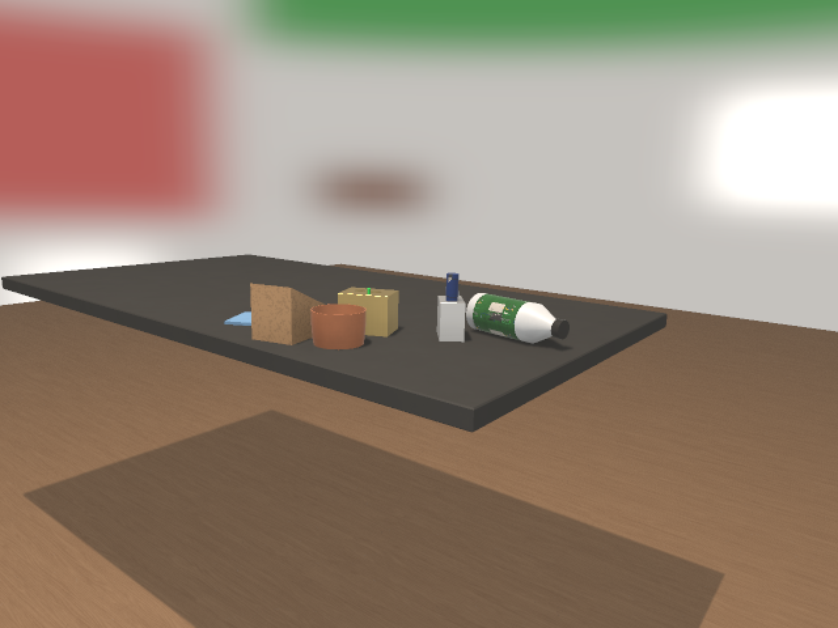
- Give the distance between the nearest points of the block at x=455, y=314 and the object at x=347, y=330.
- 0.12 m
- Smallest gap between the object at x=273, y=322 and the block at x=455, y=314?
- 0.16 m
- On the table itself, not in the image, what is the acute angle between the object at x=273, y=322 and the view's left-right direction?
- 66°
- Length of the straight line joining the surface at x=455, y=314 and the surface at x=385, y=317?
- 0.11 m
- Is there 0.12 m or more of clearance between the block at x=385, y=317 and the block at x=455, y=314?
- no
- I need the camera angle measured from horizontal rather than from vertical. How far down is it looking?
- 12°
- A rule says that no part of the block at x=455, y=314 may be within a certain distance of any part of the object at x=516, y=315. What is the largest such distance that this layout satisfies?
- 0.01 m
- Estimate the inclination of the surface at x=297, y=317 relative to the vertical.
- 0°
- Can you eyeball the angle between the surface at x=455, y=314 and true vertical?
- 0°
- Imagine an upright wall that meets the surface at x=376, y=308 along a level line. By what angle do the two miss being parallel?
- 0°
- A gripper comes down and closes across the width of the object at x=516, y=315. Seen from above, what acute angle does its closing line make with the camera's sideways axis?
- 43°
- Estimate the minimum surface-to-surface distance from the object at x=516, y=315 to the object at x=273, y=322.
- 0.20 m
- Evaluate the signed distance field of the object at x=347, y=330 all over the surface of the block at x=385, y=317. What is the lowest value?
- 0.02 m
